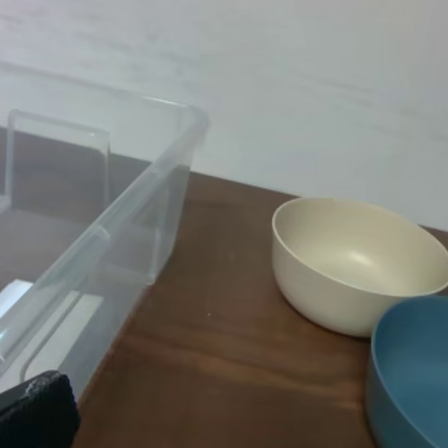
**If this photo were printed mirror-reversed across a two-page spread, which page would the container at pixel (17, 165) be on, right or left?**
right

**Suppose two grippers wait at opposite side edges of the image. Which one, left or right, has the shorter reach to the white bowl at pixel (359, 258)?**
right

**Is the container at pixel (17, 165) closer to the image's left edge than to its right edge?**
yes

